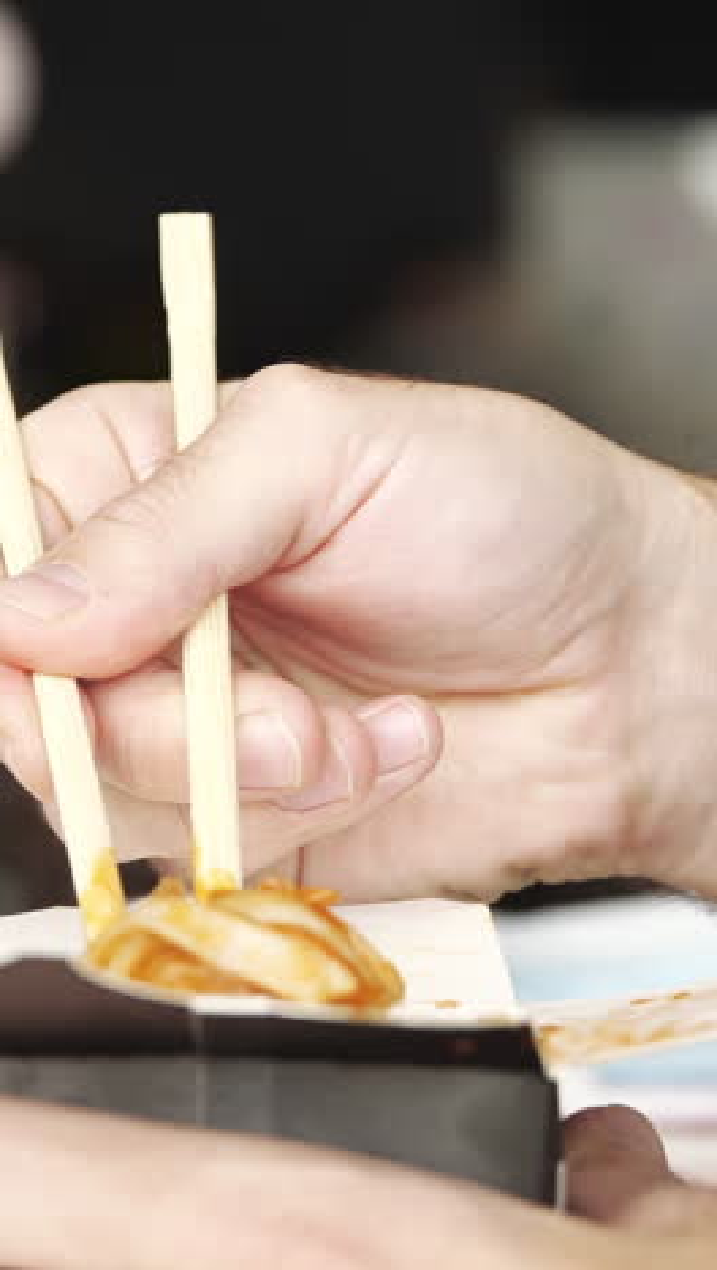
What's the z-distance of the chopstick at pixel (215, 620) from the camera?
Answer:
Somewhere near 469 millimeters.
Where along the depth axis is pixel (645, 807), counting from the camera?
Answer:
Its depth is about 593 millimeters.
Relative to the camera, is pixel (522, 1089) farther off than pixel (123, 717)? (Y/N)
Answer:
N
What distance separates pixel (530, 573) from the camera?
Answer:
About 534 millimeters.
